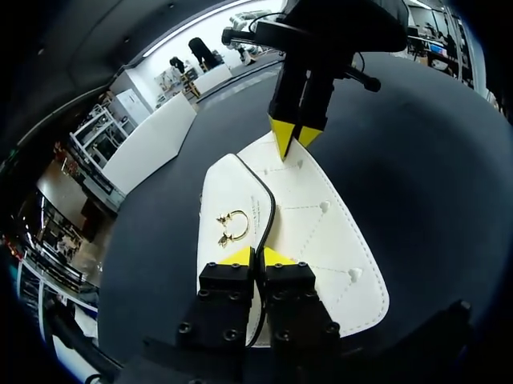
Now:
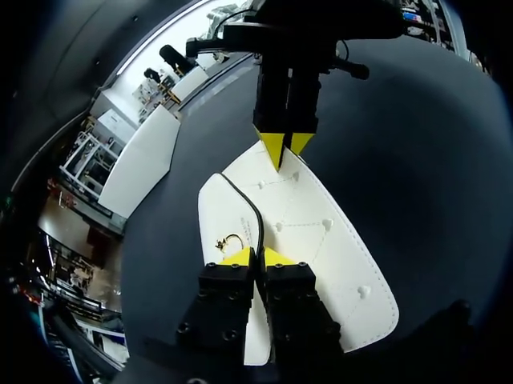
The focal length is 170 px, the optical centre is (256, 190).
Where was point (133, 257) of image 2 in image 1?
[124, 231]
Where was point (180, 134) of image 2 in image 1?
[195, 123]
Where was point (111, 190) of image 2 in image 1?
[117, 163]
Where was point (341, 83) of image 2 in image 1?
[355, 98]
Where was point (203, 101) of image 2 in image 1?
[223, 97]
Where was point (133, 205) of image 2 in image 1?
[134, 183]
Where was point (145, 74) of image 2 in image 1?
[170, 61]
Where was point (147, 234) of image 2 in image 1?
[144, 211]
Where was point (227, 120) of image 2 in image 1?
[242, 117]
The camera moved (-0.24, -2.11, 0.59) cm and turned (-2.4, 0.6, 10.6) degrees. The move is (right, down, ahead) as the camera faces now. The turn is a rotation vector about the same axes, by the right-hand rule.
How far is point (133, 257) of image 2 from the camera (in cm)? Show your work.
Same point in image 1: (124, 231)
Lens distortion: too large to triangulate
Estimated depth ≈ 35.3 cm
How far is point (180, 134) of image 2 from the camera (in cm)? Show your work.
Same point in image 1: (195, 123)
Lens distortion: too large to triangulate
Estimated depth ≈ 60.5 cm
